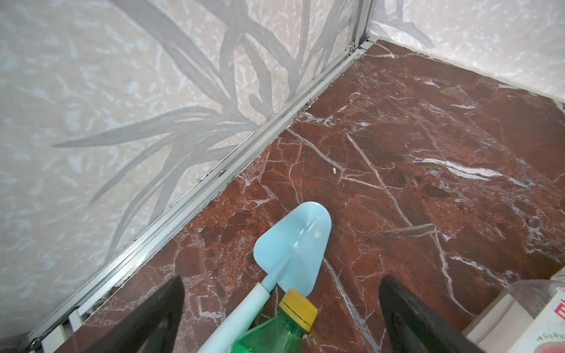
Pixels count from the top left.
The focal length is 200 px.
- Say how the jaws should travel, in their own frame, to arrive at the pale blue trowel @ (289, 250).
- It's 1.1 cm right, 7.7 cm down and 9.7 cm forward in the gripper's frame.
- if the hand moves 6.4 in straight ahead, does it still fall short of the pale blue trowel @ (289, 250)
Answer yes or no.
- No
